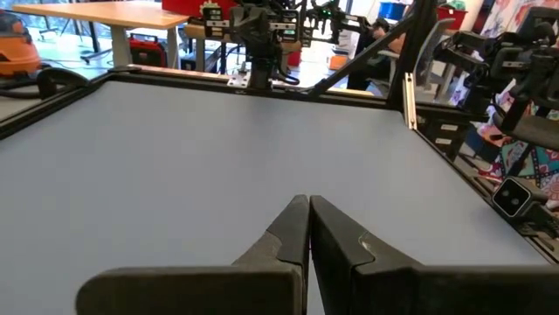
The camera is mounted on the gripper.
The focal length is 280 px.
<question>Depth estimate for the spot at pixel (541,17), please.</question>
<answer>59.4 cm</answer>
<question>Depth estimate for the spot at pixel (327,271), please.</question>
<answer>7.8 cm</answer>
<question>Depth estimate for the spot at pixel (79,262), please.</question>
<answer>25.0 cm</answer>
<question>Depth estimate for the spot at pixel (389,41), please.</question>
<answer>67.3 cm</answer>
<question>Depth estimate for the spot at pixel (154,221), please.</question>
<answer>30.9 cm</answer>
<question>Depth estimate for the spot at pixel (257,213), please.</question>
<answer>34.3 cm</answer>
